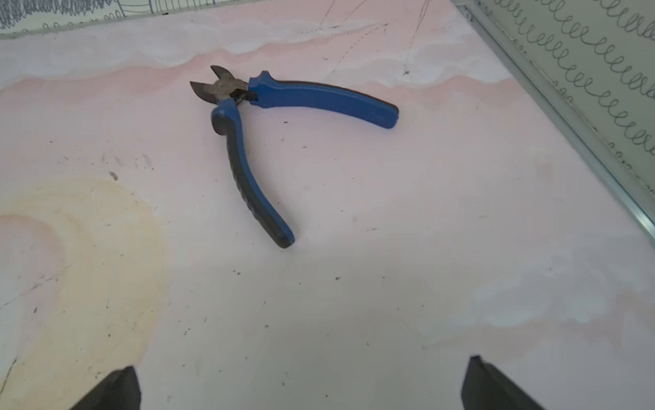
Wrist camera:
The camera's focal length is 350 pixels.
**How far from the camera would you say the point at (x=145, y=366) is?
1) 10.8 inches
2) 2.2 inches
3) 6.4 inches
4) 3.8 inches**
3)

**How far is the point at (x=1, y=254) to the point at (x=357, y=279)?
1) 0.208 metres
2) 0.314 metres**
1)

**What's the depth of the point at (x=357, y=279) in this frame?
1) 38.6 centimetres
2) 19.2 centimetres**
2)

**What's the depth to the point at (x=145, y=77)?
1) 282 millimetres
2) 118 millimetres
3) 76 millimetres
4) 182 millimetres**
1)

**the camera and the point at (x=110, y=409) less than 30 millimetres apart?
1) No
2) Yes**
1)

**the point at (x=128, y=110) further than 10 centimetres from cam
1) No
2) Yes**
2)

